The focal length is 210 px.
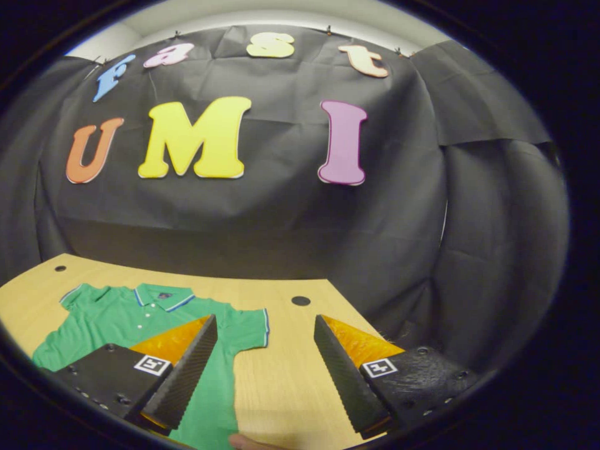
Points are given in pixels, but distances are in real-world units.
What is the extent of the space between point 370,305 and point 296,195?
0.519 metres

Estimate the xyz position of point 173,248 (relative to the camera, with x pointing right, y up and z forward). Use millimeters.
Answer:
(-387, -81, 526)

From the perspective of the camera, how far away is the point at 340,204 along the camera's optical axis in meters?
0.599

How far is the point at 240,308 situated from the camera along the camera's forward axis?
1.476ft

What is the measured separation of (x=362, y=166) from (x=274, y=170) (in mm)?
272

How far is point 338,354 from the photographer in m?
0.090

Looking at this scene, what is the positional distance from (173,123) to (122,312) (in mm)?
639

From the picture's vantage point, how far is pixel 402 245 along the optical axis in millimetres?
630

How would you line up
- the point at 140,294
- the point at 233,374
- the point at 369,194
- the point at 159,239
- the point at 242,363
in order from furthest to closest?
the point at 369,194 > the point at 159,239 > the point at 140,294 > the point at 242,363 > the point at 233,374

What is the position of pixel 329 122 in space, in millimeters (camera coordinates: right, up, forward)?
(100, 349, 533)

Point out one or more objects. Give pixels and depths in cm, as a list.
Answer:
- shirt [130,318]: 26.9 cm

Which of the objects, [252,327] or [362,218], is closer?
[252,327]

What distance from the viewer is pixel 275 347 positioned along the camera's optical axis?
1.066 ft

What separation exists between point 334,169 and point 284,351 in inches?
20.95

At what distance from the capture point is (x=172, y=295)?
41.1cm

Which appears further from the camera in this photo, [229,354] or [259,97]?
[259,97]

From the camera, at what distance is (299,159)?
545mm

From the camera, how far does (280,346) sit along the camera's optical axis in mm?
332
